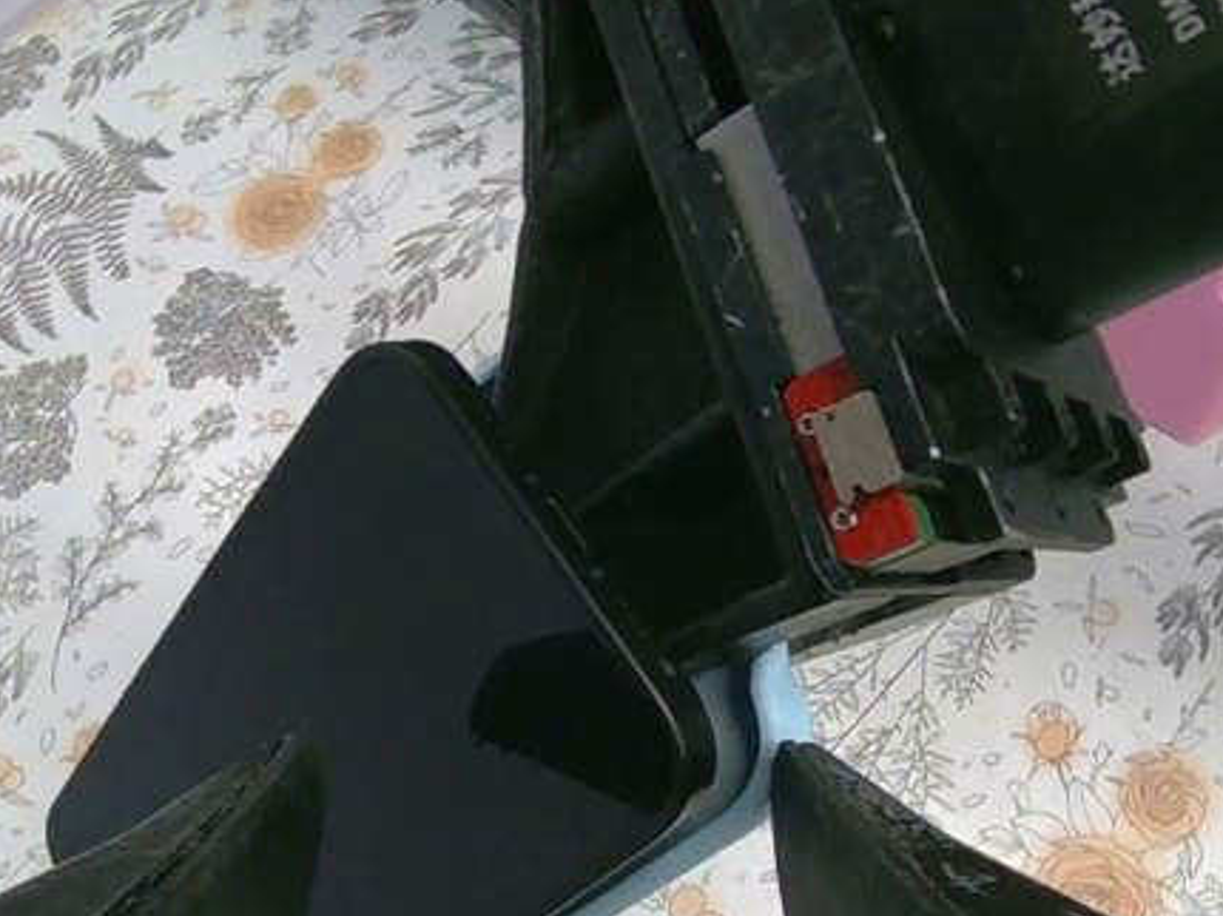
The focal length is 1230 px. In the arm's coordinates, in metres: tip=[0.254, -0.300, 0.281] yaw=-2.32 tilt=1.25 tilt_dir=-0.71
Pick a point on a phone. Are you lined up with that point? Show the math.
Phone: pixel (402, 630)
Spot straight below the gripper: (528, 769)
Gap right in the image: about -0.016 m
Gap up in the image: about 0.019 m
Image right, in the arm's axes = (cos(yaw), sin(yaw)) = (cos(-2.32), sin(-2.32)) = (-0.681, -0.732)
Image up, in the arm's axes = (-sin(yaw), cos(yaw)) = (0.732, -0.681)
Move = gap right * image right + gap up * image up = -0.016 * (-0.681, -0.732) + 0.019 * (0.732, -0.681) = (0.025, -0.001) m
Goal = tip + move = (0.254, -0.300) + (0.025, -0.001) = (0.279, -0.301) m
Length of the move = sqrt(0.025^2 + (-0.001)^2) = 0.025 m
Lined up (within 0.02 m)? 0.025 >= 0.02, so no
